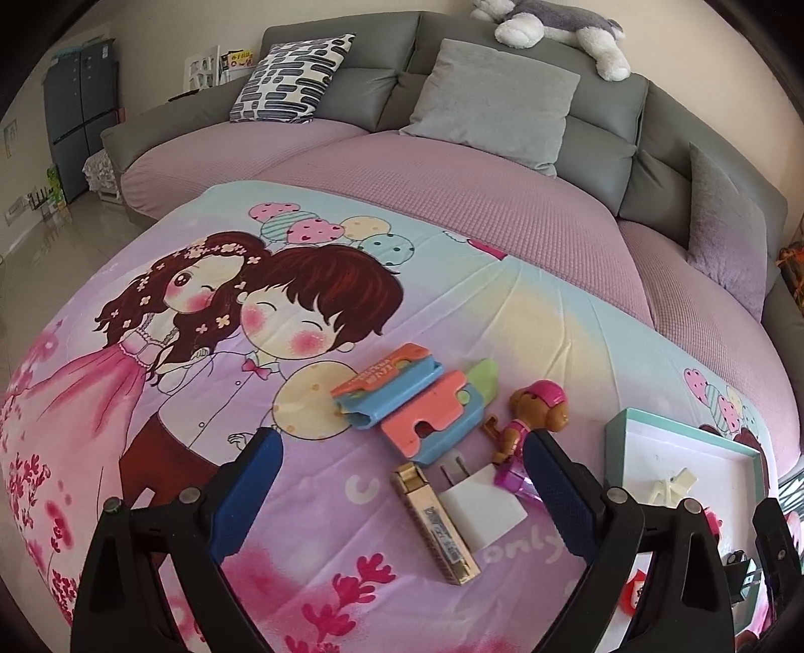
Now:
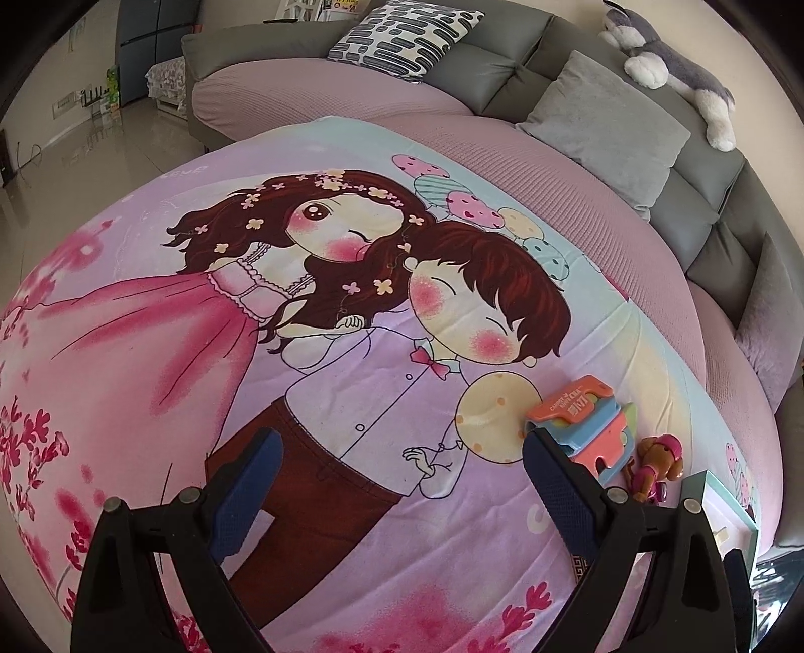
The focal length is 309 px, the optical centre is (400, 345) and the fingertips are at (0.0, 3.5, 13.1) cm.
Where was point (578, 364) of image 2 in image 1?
[409, 336]
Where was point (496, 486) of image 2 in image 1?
[308, 459]
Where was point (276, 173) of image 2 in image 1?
[161, 255]
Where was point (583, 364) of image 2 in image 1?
[417, 335]
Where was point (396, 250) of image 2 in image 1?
[232, 290]
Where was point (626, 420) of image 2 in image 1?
[468, 377]
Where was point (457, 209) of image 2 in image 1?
[295, 236]
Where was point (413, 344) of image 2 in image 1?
[244, 358]
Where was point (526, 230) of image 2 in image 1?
[369, 230]
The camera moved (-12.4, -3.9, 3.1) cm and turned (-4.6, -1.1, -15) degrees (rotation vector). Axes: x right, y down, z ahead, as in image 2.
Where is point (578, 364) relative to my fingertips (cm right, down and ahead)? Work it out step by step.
Same point in image 1: (409, 336)
Lens distortion: too large to triangulate
Depth ≈ 21.5 cm
Right of the camera ≈ 14.1 cm
Down from the camera ≈ 1.5 cm
From the fingertips = (right, down, depth) - fingertips = (14.1, 1.5, 21.5) - (0.0, 3.5, 13.1) = (14.1, -2.0, 8.4) cm
Between the fingers? no
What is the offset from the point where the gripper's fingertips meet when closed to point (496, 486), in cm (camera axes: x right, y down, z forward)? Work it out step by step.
Same point in image 1: (308, 459)
Lens distortion: too large to triangulate
Depth ≈ 15.7 cm
Right of the camera ≈ 5.4 cm
Down from the camera ≈ 8.0 cm
From the fingertips = (right, down, depth) - fingertips = (5.4, 8.0, 15.7) - (0.0, 3.5, 13.1) = (5.4, 4.5, 2.6) cm
Between the fingers? no
